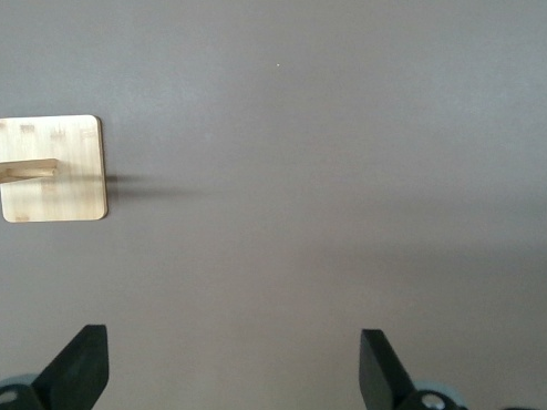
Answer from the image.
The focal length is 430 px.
How far does pixel (303, 92) lie from the point of view of this shot in cm? A rough figure will do. -> ~64 cm
In this picture, how far from the camera is pixel (229, 359) in cm? A rough figure will do. -> ~70 cm
Pixel (135, 358) from pixel (303, 92), distance in cm? A rough figure will do. -> ~50 cm
Camera distance of pixel (9, 295) in cm? A rough figure will do. -> ~68 cm
What's the spatial distance between pixel (24, 75) and pixel (545, 137) in cm? A rough figure will do. -> ~80 cm
Give me the range from the camera to pixel (545, 137). In cm, please. A rough figure will do. -> ~66 cm
